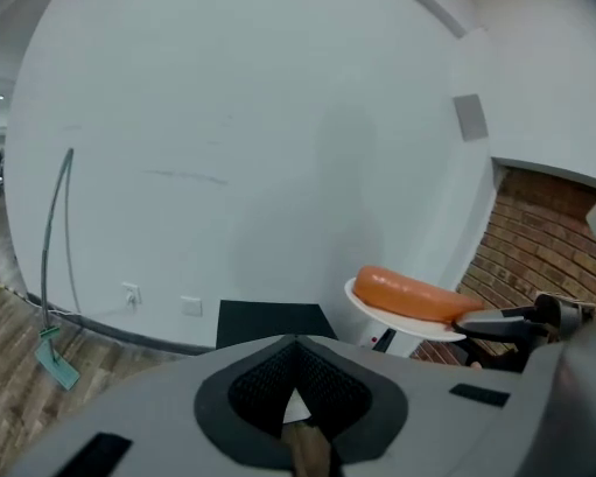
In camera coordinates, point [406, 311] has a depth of 173 mm.
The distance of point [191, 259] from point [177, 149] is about 375 mm.
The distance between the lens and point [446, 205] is 742 mm.
